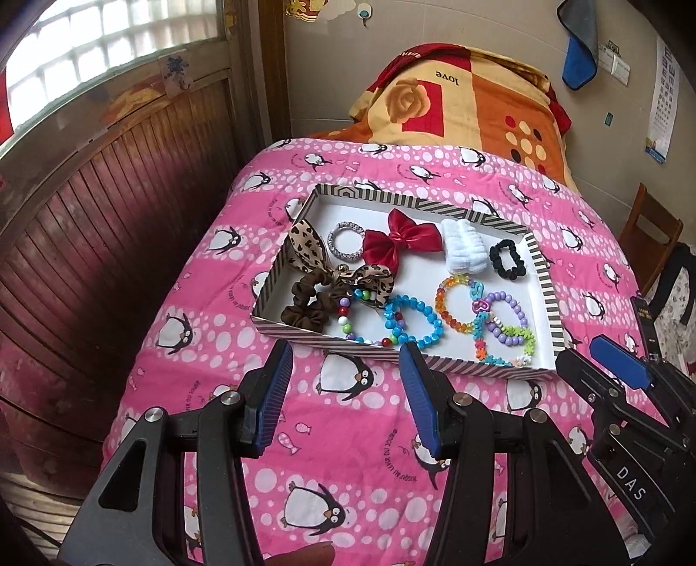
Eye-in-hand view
Question: Find the distance between the surface at 215,305 and the camera. No need to be exact. Reply in plain English.
Answer: 28 centimeters, roughly.

Question: Need depth of the surface at 193,169 from the camera. No need to be exact. Reply in plain English.
Answer: It's 45 centimeters away.

Question: How long would a straight line from the surface at 362,332 to the surface at 193,169 be? No need to be exact. Reply in plain English.
Answer: Somewhere around 47 centimeters.

Question: Which sits further from the lens, the surface at 499,166 or the surface at 237,102? Reply in plain English.
Answer: The surface at 237,102 is the farther one.

Question: Length of the straight line joining the surface at 237,102 and the surface at 559,217? No need to be exact. Reply in plain English.
Answer: About 75 centimeters.

Question: Would you say the surface at 362,332 lies more than 60 centimeters from where the camera is? Write 1 for yes and 0 for no.
Answer: 0

Question: Find the distance between the surface at 361,436 and the camera. No need to be exact. Reply in plain English.
Answer: Looks like 21 centimeters.

